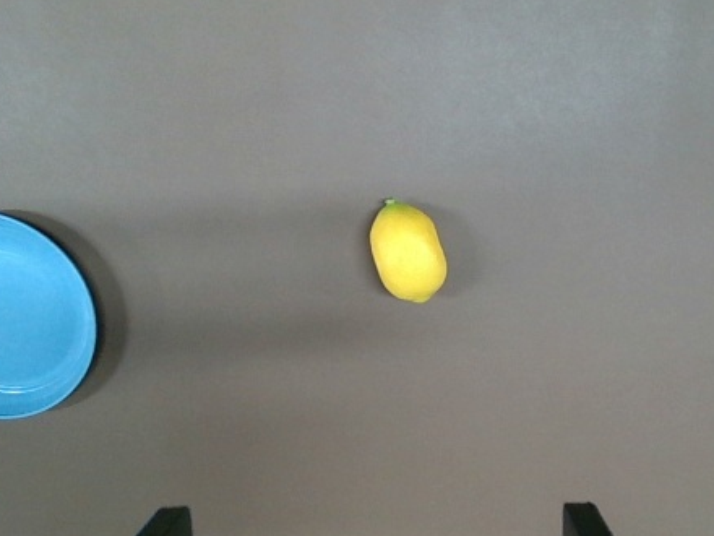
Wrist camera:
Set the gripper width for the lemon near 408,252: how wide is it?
The lemon near 408,252: about 58 mm.
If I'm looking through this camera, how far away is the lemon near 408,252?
About 523 mm from the camera.
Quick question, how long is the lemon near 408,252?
Roughly 95 mm at its longest.
